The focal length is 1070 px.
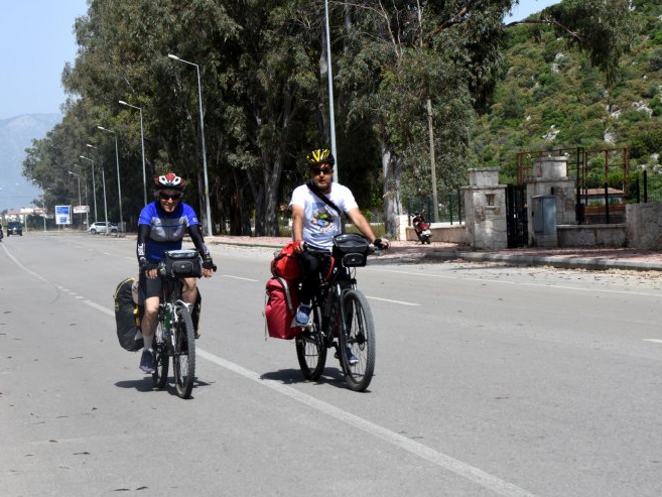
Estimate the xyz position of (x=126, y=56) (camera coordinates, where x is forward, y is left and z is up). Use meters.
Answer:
(69.58, 13.22, 12.38)

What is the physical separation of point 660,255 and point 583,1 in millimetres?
16876

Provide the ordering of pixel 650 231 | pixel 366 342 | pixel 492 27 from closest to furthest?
1. pixel 366 342
2. pixel 650 231
3. pixel 492 27

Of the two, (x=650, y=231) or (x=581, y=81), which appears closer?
(x=650, y=231)

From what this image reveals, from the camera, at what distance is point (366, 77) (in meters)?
39.2

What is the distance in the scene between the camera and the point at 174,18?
5349 cm

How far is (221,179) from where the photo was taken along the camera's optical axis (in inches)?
2561

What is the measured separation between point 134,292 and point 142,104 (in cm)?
6276

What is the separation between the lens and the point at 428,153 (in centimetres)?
4104

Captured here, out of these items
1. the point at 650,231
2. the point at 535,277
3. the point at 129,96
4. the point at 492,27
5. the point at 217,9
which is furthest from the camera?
the point at 129,96

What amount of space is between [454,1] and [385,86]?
3.92 metres

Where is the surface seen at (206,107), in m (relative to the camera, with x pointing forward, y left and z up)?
(58.17, 6.76, 7.63)

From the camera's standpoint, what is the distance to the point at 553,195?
3048cm

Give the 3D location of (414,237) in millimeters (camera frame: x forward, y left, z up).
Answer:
(41731, -3248, 430)

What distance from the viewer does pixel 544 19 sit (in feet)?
126

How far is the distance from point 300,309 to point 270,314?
0.25 meters

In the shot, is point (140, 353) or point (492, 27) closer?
point (140, 353)

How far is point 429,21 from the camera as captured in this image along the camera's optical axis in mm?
38229

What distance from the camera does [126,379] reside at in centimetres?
964

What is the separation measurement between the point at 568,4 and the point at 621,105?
34.9m

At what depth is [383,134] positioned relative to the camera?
136ft

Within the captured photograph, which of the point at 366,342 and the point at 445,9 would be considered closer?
the point at 366,342

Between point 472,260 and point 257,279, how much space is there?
7.04 metres
